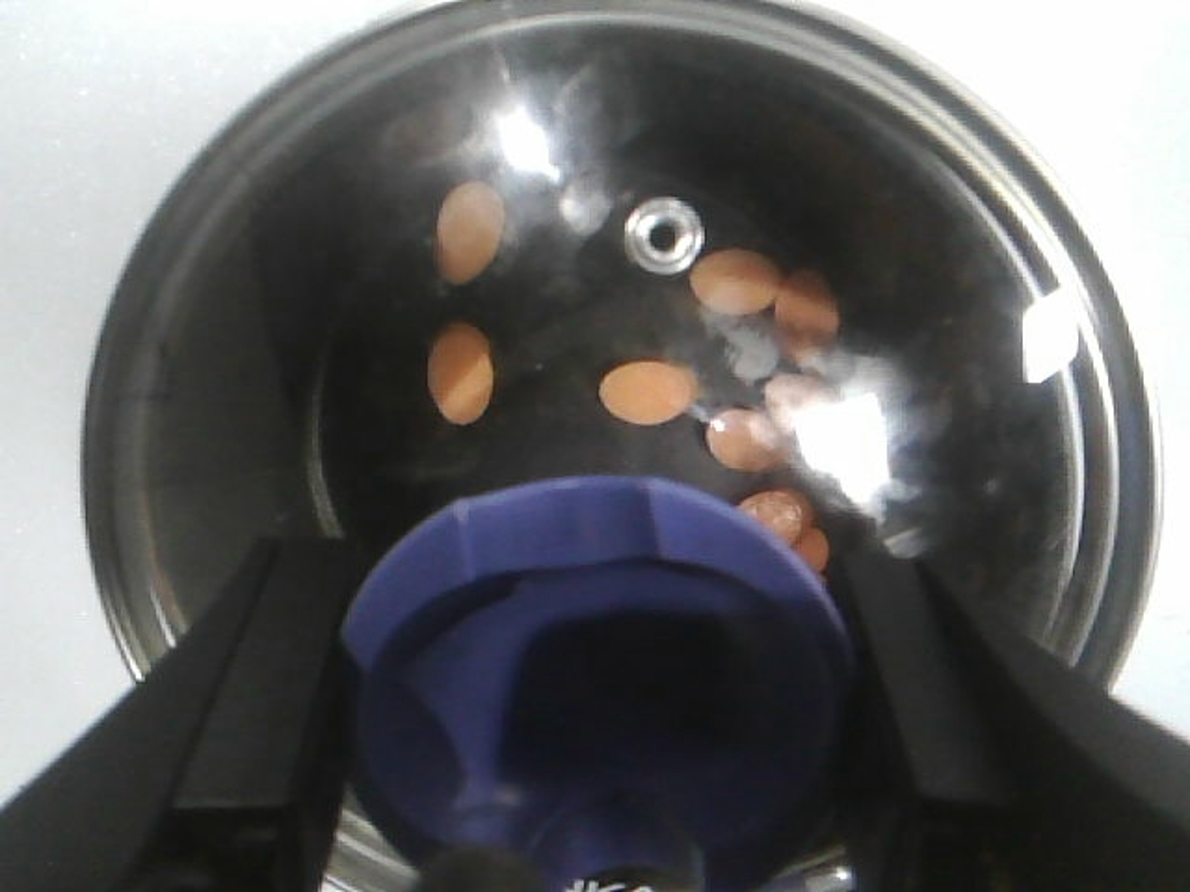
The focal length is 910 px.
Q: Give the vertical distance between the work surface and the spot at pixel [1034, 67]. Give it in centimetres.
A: 0.0 centimetres.
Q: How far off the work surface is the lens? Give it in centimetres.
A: 24.8 centimetres.
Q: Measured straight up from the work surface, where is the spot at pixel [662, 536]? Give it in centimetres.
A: 16.1 centimetres.
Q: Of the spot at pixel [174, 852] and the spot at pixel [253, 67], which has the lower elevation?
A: The spot at pixel [253, 67].
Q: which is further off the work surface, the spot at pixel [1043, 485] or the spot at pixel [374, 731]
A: The spot at pixel [374, 731].
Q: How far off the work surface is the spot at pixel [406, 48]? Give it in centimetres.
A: 6.0 centimetres.
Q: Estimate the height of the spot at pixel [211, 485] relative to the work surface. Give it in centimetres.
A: 6.4 centimetres.
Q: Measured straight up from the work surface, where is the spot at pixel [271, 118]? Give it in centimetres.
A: 6.8 centimetres.
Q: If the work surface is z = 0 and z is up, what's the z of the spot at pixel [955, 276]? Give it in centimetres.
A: 6.0 centimetres.
